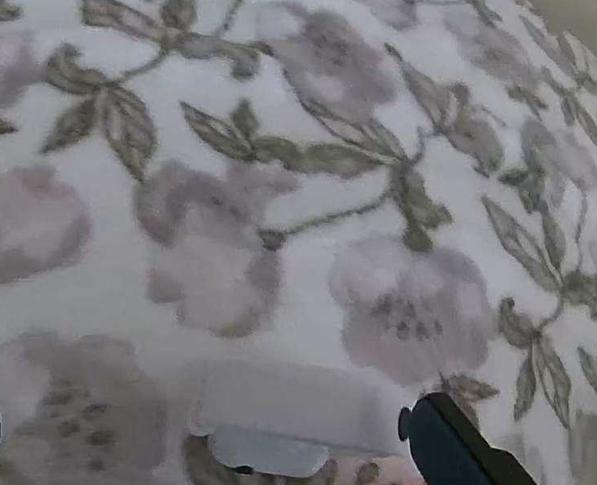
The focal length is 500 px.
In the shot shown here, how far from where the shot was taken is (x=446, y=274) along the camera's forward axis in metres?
0.203

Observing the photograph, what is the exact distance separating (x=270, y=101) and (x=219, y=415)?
133 millimetres

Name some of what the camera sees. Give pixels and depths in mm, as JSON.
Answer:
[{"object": "floral blanket", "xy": [121, 104], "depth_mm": 179}]

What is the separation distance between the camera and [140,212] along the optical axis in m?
0.166

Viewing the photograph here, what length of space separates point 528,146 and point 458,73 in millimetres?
56

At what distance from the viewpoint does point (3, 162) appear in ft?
0.505

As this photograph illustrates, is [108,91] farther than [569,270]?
No

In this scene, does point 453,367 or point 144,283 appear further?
point 453,367

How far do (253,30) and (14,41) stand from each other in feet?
0.355

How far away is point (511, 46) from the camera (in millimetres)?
298

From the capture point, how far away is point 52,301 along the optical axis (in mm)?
144

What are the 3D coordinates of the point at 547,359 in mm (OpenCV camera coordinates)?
(120, 53, 211)

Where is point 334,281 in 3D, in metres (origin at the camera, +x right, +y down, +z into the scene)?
(0.013, 0.014, 0.183)

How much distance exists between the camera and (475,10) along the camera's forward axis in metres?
0.299

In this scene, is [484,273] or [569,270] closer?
[484,273]

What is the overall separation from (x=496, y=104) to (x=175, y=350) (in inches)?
8.70

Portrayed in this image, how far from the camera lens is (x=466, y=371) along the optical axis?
0.627 ft

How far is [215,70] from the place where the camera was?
200mm
